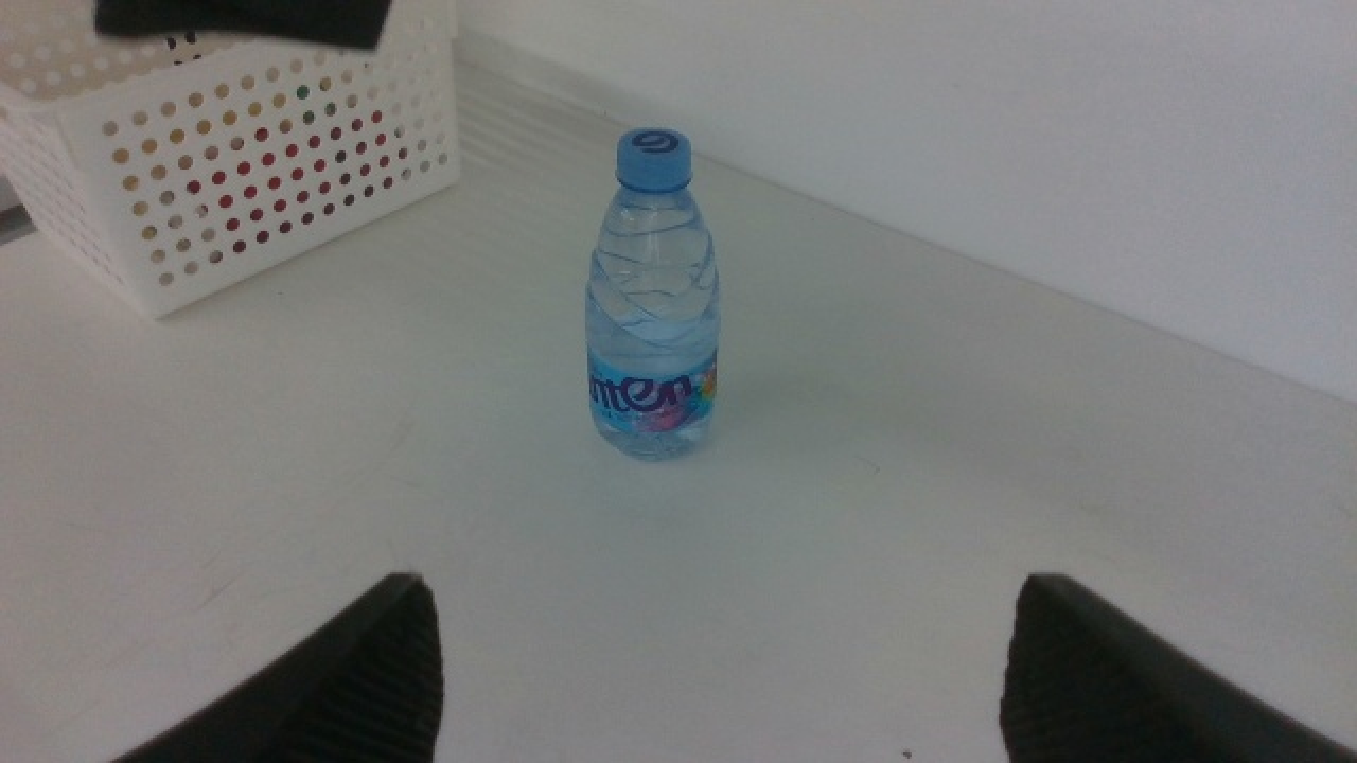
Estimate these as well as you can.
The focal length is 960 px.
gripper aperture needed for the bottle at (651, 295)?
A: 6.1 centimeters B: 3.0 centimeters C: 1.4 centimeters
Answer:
A: 6.1 centimeters
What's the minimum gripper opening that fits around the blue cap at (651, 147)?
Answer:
3.0 centimeters.
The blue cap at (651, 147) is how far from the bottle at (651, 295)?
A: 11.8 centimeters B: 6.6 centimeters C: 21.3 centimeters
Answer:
B: 6.6 centimeters
